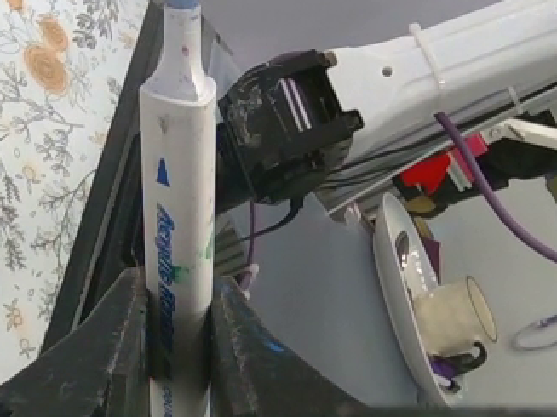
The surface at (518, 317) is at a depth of 2.658m.
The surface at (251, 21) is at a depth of 0.742m.
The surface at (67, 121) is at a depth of 0.437m.
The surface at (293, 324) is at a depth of 0.615m.
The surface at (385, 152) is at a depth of 0.807m.
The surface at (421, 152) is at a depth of 0.808m.
